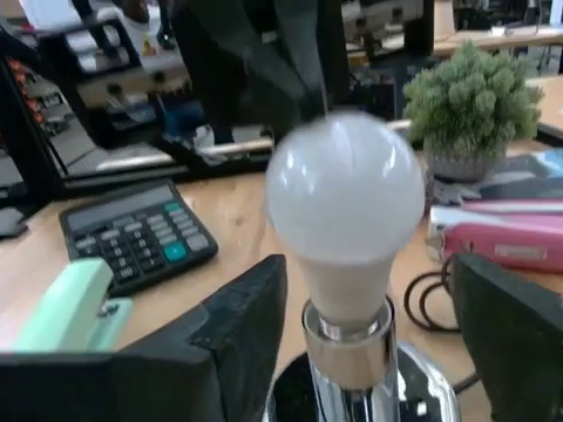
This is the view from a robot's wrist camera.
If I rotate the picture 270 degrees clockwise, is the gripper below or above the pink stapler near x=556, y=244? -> Below
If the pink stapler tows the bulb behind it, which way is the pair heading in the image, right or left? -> Right
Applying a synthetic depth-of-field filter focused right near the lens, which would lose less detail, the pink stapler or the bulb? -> The bulb
